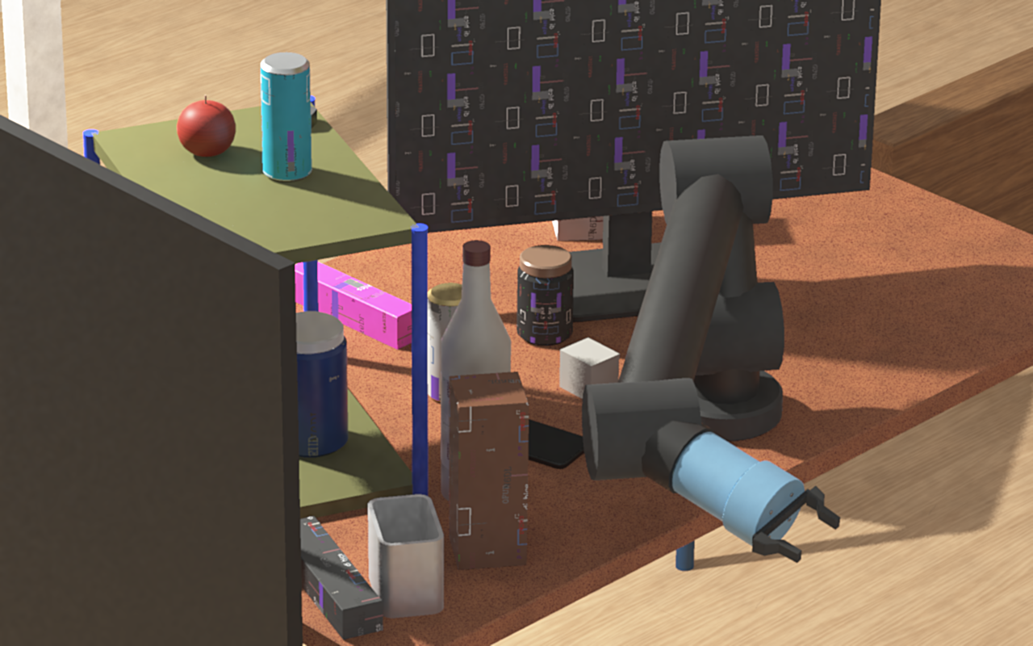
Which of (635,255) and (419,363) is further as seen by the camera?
(635,255)

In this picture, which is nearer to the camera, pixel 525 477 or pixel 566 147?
pixel 525 477

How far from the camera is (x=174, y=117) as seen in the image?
6.954 metres

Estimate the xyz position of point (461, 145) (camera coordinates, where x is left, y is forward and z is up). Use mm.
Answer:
(65, 4383, 210)

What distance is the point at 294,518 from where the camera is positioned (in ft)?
11.675

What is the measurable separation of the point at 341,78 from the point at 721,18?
2.796m

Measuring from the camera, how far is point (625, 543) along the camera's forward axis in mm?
3991

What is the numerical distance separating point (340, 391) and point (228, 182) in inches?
10.54

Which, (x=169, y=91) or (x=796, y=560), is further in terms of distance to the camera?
(x=169, y=91)

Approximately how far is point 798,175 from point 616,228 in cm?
23.2

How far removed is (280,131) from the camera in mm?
3979

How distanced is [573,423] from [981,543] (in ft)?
5.092

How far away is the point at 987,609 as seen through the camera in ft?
17.892

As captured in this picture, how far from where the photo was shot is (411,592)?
384.3cm

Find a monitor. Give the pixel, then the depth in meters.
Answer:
[608, 108], 4.406 meters

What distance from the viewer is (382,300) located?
4390mm

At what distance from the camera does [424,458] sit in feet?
13.259

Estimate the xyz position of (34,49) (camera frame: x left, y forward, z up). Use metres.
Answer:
(0.767, 5.891, 0.435)
